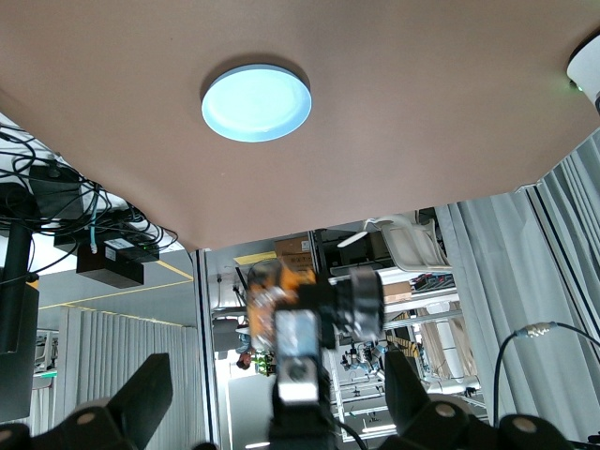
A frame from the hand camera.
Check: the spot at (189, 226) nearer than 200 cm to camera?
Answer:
yes
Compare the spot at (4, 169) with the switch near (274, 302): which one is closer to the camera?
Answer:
switch near (274, 302)
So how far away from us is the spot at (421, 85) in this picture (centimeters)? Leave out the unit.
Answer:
64.9
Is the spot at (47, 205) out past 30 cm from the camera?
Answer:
yes
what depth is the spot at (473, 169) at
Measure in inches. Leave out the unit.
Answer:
39.8
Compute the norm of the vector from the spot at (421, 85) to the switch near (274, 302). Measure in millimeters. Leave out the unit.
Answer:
503
